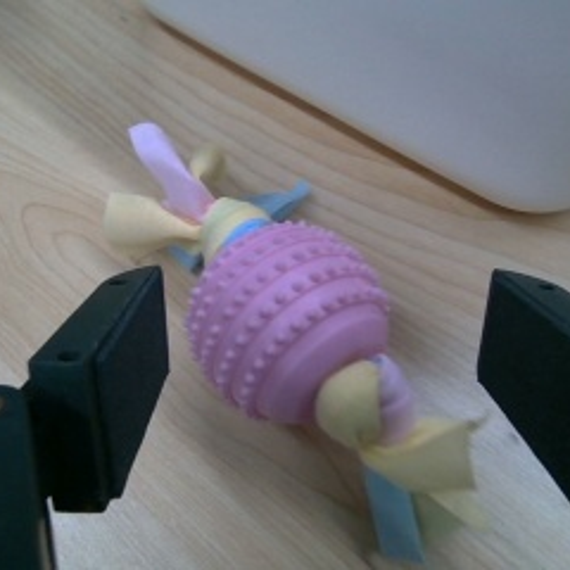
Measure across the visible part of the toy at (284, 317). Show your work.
Real size ≈ 14.6 cm
Edge pixels: (130, 133), (450, 516)
Apparent size = √((450 - 130)² + (516 - 133)²) = 499 px
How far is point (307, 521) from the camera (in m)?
0.151
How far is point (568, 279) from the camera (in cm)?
18.5
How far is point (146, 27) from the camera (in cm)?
26.3
